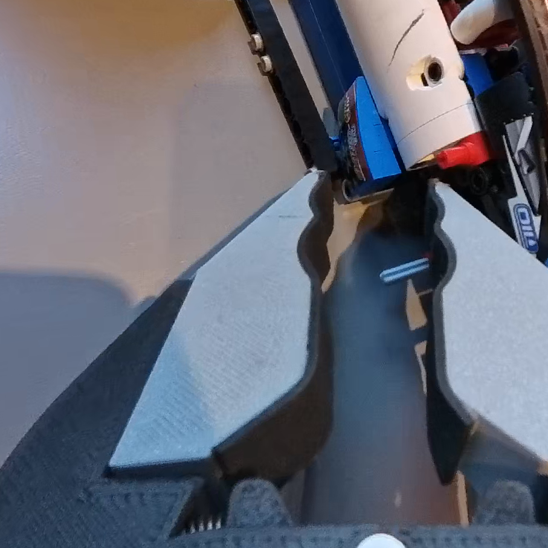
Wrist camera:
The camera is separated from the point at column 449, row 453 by 7 centimeters.
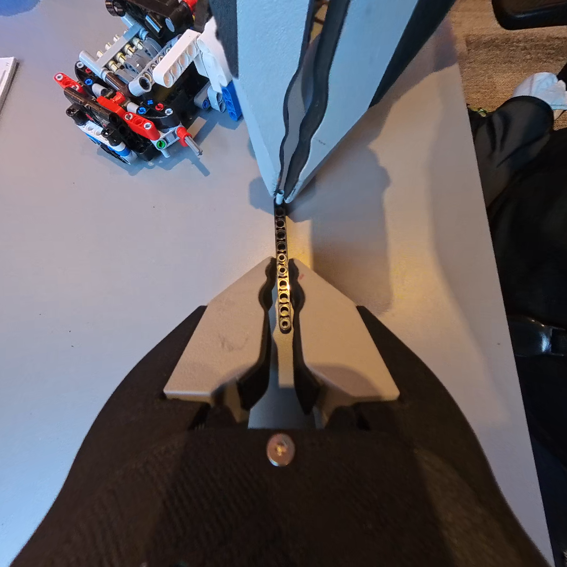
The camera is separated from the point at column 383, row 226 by 16 centimeters.
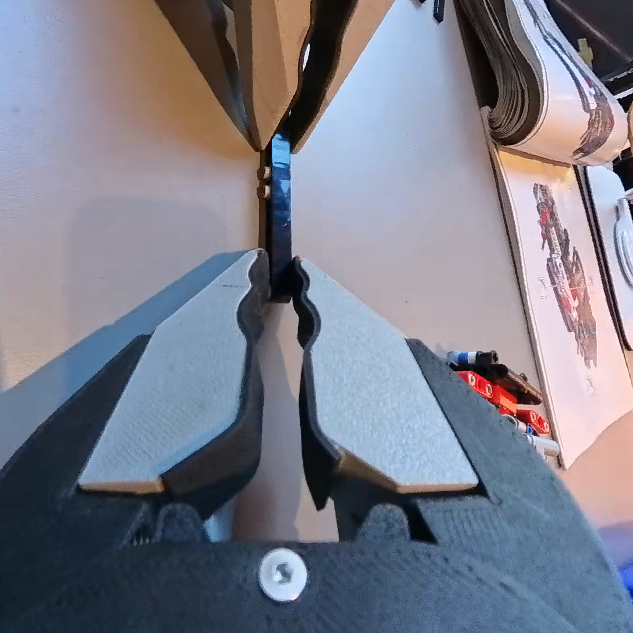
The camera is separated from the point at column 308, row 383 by 8 centimeters.
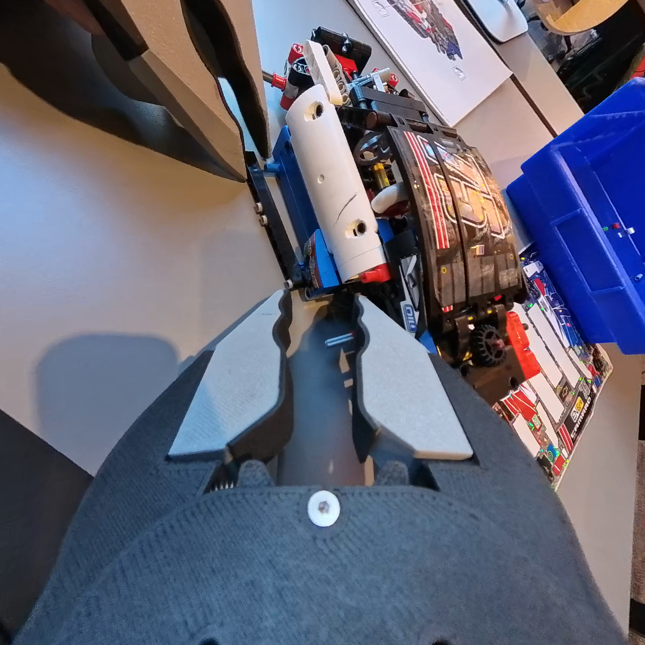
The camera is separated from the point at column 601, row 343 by 30 centimeters.
